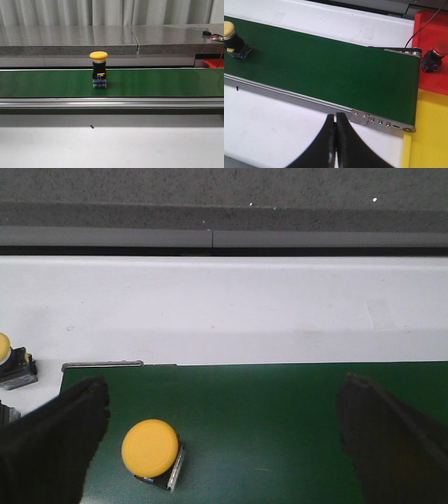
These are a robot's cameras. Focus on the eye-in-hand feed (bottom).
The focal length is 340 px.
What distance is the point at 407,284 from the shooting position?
494 millimetres

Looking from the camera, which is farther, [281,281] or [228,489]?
[281,281]

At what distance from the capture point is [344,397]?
0.344 ft

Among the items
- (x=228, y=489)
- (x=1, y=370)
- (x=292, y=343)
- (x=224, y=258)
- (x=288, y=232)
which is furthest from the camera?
(x=224, y=258)

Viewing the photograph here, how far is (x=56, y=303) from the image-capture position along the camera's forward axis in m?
0.450

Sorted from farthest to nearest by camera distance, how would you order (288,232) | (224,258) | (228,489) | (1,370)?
(224,258) → (288,232) → (1,370) → (228,489)

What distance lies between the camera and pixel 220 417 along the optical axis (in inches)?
12.57

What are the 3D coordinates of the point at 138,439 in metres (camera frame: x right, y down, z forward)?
(-0.063, 0.088, 0.256)

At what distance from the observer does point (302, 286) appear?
48.6cm

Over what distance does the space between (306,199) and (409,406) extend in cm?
39.4

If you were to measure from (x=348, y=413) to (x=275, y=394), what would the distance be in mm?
235

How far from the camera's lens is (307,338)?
442 millimetres

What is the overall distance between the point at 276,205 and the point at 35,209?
292 mm

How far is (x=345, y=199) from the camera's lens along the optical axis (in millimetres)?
435

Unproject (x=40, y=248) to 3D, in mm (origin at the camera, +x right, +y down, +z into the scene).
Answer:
(-263, -102, 493)

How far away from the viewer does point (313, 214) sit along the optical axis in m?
0.434

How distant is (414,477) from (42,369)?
417 millimetres

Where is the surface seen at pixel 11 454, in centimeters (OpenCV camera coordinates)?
(-3.9, 2.5, 6.4)

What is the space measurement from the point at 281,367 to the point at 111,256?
30.0 cm

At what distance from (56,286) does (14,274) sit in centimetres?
6.4

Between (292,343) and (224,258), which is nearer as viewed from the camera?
(292,343)

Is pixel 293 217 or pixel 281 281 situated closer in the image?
pixel 293 217

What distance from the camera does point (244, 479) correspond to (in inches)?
11.57
